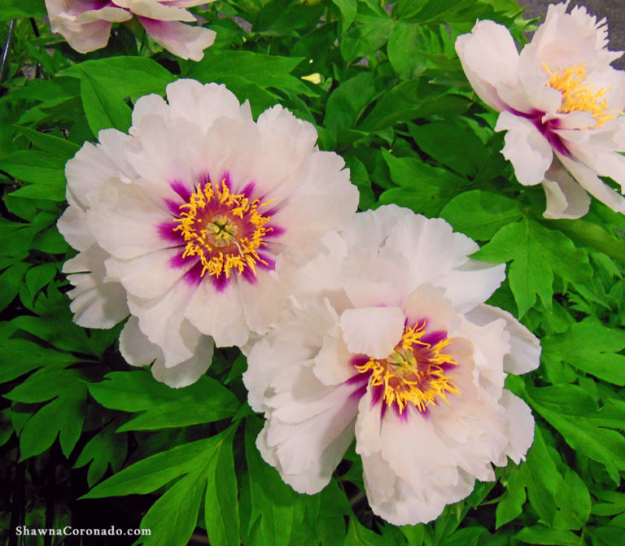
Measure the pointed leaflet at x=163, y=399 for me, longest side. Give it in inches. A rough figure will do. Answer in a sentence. It's 3 inches long.
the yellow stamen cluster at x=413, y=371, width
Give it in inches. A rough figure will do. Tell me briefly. Maybe 2 inches.
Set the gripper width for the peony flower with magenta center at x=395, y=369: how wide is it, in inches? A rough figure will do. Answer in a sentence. I'd say 6 inches.
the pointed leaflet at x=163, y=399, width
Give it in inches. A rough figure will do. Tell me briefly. roughly 1 inch
